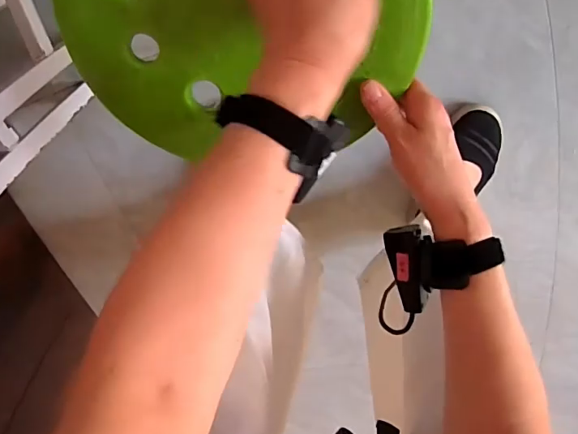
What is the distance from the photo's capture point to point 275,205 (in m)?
0.291

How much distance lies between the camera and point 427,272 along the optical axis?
0.381 m

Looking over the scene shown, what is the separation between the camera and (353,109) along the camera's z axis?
1.329 feet

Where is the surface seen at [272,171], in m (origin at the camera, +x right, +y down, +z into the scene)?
(-0.009, -0.026, 0.288)

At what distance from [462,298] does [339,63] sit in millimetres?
189

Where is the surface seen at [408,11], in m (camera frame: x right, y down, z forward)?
(0.095, -0.152, 0.348)

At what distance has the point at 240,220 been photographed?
0.282 m

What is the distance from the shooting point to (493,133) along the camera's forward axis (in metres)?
0.698

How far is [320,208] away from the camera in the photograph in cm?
90.5

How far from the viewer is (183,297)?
26.5 centimetres

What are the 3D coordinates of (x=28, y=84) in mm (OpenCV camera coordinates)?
(-335, -177, 573)

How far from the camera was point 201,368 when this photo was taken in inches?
10.78

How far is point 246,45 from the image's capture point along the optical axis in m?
0.383
